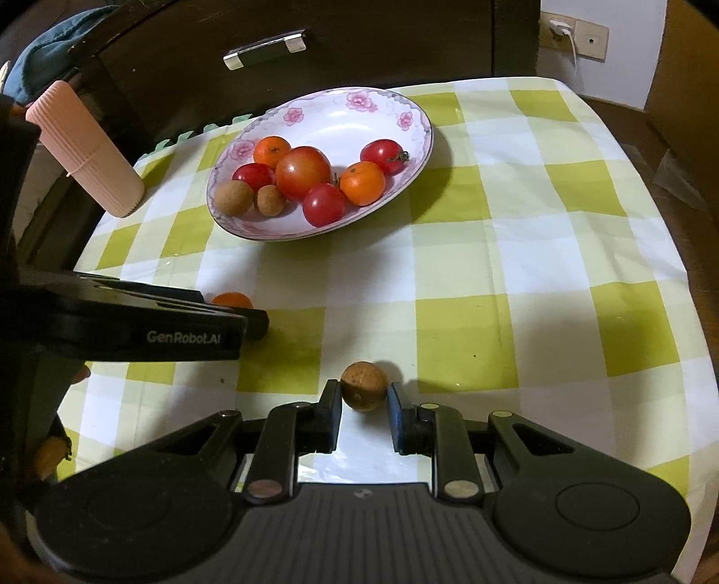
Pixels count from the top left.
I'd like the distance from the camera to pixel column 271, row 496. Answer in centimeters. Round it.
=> Roughly 5 cm from the viewpoint.
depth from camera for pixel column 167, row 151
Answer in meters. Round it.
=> It's about 0.36 m away.
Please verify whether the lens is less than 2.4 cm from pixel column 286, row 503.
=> no
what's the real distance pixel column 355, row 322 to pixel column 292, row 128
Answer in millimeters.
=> Straight line: 210 mm.
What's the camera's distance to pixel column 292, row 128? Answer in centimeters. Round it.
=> Close to 28 cm.
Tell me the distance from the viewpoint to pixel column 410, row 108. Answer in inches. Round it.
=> Estimated at 9 in.
